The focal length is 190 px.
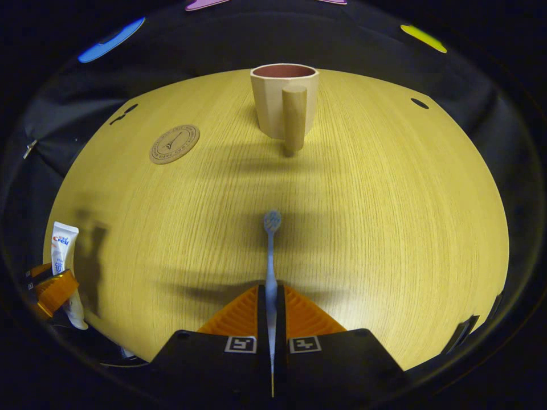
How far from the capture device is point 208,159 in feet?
0.718

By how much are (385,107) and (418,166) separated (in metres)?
0.169

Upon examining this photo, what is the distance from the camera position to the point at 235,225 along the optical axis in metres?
0.175

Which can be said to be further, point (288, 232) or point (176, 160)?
point (176, 160)

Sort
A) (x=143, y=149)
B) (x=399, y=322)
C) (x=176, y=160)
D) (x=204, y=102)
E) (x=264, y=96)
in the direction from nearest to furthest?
1. (x=399, y=322)
2. (x=264, y=96)
3. (x=176, y=160)
4. (x=143, y=149)
5. (x=204, y=102)

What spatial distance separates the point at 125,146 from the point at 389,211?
18.29 inches

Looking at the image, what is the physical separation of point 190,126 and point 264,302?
0.998 feet

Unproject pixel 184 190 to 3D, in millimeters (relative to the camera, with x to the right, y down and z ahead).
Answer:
(-105, -20, 199)

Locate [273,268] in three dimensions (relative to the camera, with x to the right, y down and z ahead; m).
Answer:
(0.001, 0.061, 0.148)

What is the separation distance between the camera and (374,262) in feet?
0.485

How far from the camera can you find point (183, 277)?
15.3 centimetres

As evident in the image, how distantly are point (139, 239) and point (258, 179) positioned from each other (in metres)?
0.165

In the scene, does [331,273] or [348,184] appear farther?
[348,184]

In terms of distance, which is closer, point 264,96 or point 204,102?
point 264,96

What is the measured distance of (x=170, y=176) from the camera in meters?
0.212

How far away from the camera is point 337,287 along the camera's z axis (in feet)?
0.463

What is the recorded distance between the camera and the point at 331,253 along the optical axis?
0.512 feet

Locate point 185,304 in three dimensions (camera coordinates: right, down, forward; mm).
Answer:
(-86, 110, 139)

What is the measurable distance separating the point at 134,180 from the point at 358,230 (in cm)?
30.5

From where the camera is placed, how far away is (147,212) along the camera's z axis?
18.9 centimetres

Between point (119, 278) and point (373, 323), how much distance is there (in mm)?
291

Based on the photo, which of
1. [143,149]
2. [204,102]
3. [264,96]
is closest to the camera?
[264,96]

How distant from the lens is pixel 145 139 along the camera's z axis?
0.865ft
